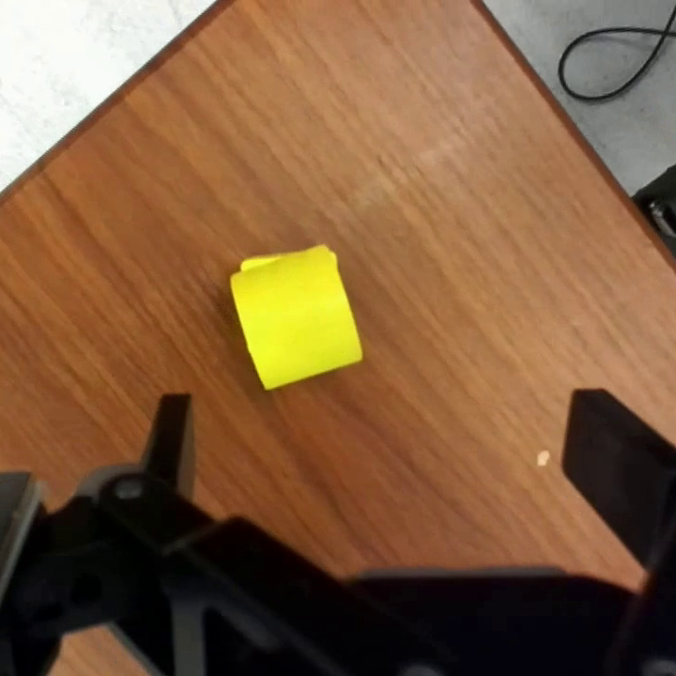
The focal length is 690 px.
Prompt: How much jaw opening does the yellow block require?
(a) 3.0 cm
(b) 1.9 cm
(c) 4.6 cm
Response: a

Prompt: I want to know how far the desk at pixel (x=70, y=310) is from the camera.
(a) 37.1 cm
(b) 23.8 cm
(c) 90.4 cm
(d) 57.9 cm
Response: b

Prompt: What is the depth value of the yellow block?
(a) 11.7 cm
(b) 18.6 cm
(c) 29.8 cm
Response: b

